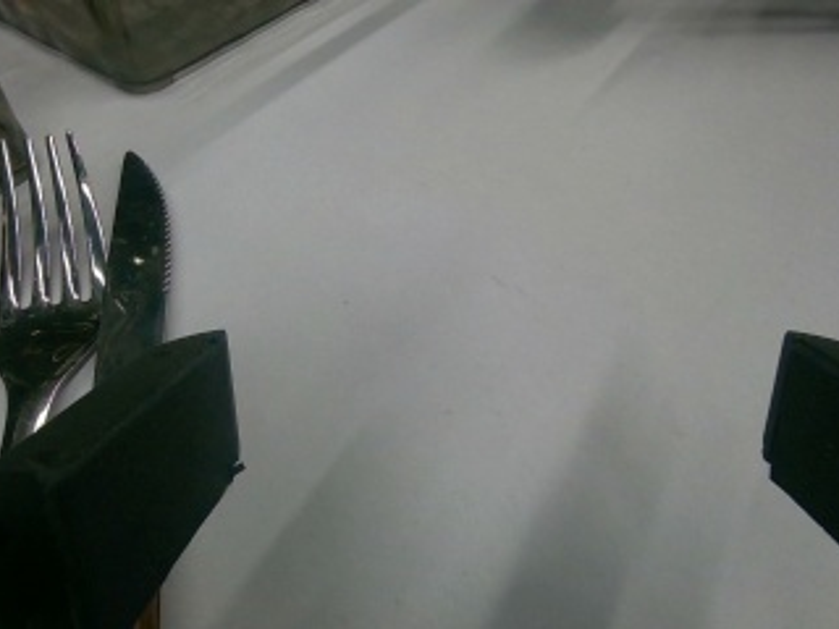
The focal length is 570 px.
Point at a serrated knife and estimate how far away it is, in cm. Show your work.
Location: (135, 281)
Opposite edges: (109, 268), (169, 275)
Size in pixels = √((169 − 109)² + (275 − 268)²) = 60 px
True size ≈ 1.5 cm
Depth = focal length × true size ÷ size in pixels = 570 × 1.5 ÷ 60 = 14.2 cm
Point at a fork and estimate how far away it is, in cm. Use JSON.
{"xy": [43, 302], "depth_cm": 13.6}
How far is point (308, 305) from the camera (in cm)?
14.7
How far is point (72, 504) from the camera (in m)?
0.057
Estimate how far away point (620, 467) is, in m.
0.133
